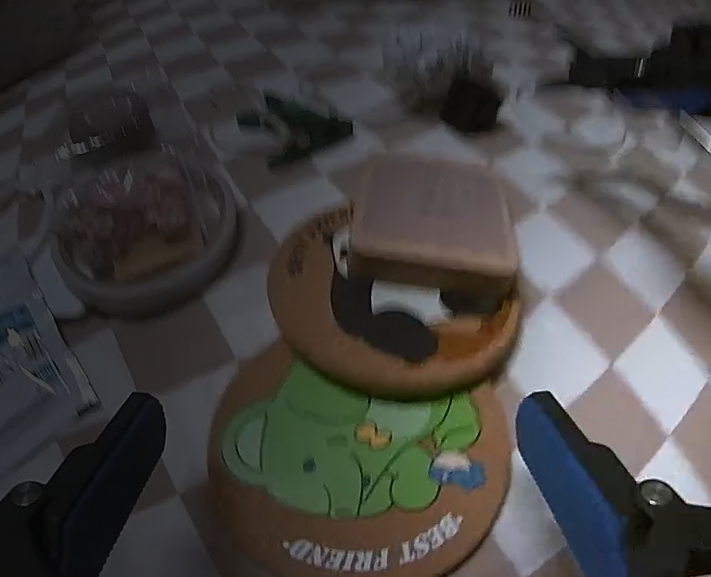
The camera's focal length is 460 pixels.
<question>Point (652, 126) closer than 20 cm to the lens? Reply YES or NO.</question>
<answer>NO</answer>
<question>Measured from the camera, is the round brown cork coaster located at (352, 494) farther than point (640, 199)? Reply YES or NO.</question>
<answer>NO</answer>
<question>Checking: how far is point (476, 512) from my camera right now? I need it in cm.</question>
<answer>12.3</answer>
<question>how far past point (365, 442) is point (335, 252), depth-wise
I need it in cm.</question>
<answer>3.7</answer>
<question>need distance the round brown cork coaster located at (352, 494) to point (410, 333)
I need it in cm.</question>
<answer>5.6</answer>
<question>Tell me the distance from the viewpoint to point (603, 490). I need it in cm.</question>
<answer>7.0</answer>
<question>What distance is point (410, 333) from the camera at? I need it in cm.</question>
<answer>15.3</answer>
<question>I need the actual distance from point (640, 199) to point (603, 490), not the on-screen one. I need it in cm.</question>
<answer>20.4</answer>
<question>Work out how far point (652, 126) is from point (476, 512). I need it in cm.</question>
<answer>28.8</answer>
